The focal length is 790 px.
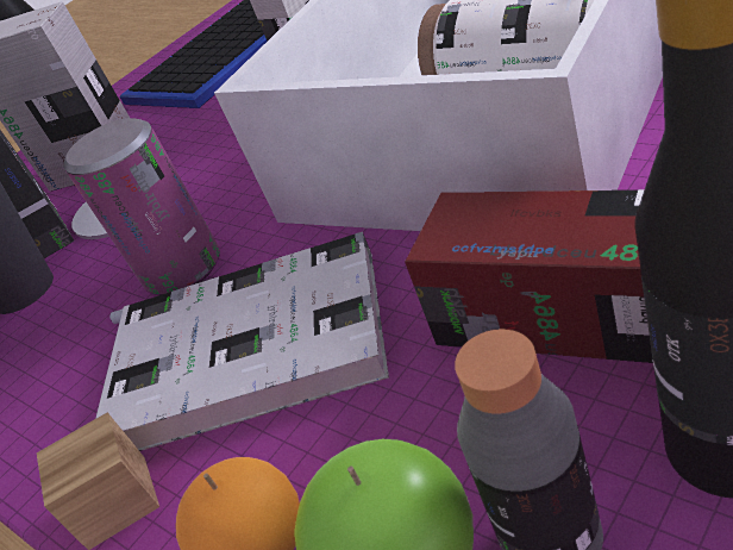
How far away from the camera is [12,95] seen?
755 mm

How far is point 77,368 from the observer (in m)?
0.581

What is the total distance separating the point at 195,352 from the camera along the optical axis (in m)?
0.516

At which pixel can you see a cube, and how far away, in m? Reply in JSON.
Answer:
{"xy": [95, 481], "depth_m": 0.429}

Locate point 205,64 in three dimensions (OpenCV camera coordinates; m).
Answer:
(-0.185, -0.241, 0.916)

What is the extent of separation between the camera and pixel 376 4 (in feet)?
2.370

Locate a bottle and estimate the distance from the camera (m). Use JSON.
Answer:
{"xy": [724, 245], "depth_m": 0.263}

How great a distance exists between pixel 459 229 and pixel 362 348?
0.092 metres

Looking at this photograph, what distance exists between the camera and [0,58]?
731mm

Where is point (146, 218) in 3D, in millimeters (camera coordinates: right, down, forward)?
(-155, -40, 566)

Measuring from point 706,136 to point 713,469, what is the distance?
0.539 feet

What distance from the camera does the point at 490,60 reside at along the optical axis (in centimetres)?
61.6

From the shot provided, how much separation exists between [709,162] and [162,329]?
393 millimetres

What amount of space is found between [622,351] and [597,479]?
0.248 ft

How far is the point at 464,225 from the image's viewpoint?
0.445 meters

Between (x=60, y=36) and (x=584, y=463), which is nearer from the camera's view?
(x=584, y=463)

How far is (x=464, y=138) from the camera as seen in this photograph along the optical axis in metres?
0.495

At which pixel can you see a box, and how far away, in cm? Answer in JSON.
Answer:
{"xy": [42, 85], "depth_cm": 74.6}
